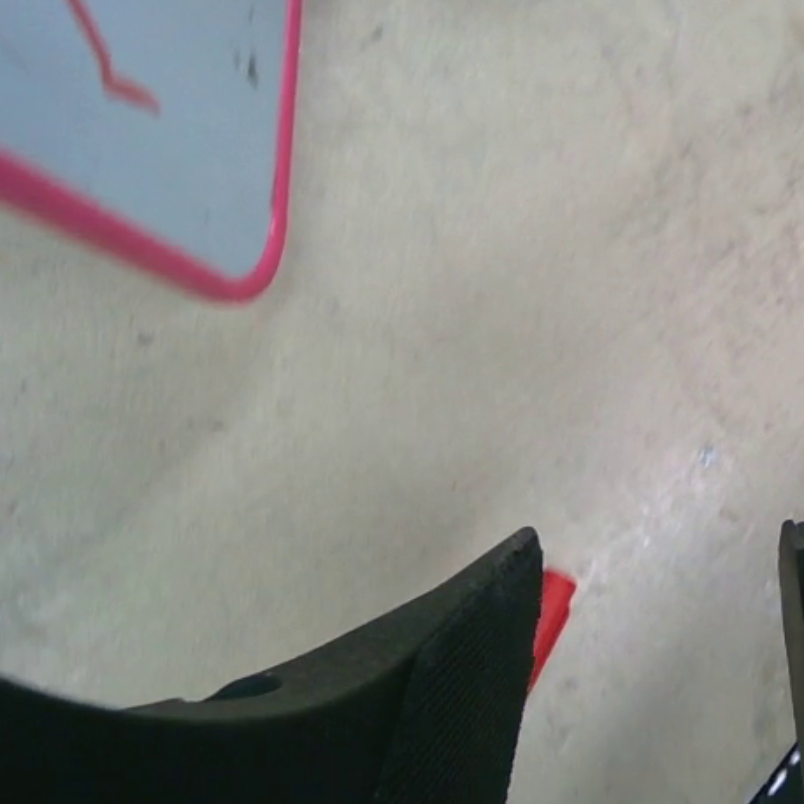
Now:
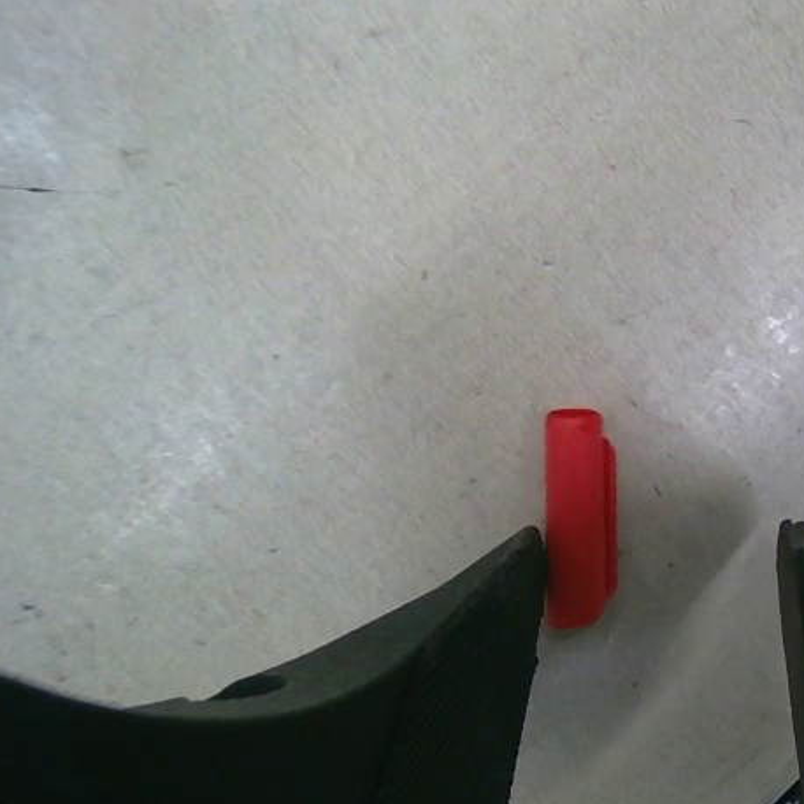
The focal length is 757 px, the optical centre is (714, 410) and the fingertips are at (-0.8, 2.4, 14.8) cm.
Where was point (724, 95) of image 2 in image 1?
[640, 380]
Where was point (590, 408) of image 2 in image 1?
[554, 576]
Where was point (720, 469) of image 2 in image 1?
[637, 620]
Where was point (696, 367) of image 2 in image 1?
[622, 550]
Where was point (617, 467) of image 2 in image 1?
[570, 610]
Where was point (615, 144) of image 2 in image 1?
[574, 408]
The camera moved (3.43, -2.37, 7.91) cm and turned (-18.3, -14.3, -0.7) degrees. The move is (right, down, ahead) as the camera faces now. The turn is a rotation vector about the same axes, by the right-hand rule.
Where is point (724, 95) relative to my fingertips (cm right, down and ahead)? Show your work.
Same point in image 1: (640, 380)
Lens distortion: small
Without the rotation = (640, 380) rotated by (18.3, 14.3, 0.7) degrees = (835, 124)
Disparity in x = 835 - 724 = 111 px
Pixels from centre = 835 - 714 = 121 px
Depth = (focal length * move right - pixels from centre * move ahead) / disparity = (757 * 3.43 - 121 * 7.91) / 111 = (2596.51 - 957.11) / 111 = 1639.4 / 111 = 14.8 cm
Right of the camera = (x - centre x) * depth / focal length = (724 - 714) * 14.8 / 757 = 0.2 cm
Down from the camera = (y - centre y) * depth / focal length = (95 - 410) * 14.8 / 757 = -6.2 cm
From the fingertips = (right, down, depth) - fingertips = (0.2, -6.2, 14.8) - (-0.8, 2.4, 14.8) = (1.0, -8.6, 0.0) cm
Between the fingers? no
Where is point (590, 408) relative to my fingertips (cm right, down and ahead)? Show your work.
Same point in image 1: (554, 576)
Lens distortion: small
Without the rotation = (554, 576) rotated by (18.3, 14.3, 0.7) degrees = (747, 328)
Disparity in x = 747 - 590 = 157 px
Pixels from centre = 747 - 714 = 33 px
Depth = (focal length * move right - pixels from centre * move ahead) / disparity = (757 * 3.43 - 33 * 7.91) / 157 = (2596.51 - 261.03) / 157 = 2335.48 / 157 = 14.9 cm
Right of the camera = (x - centre x) * depth / focal length = (590 - 714) * 14.9 / 757 = -2.4 cm
Down from the camera = (y - centre y) * depth / focal length = (408 - 410) * 14.9 / 757 = 0.0 cm
From the fingertips = (right, down, depth) - fingertips = (-2.4, 0.0, 14.9) - (-0.8, 2.4, 14.8) = (-1.6, -2.4, 0.1) cm
Between the fingers? no
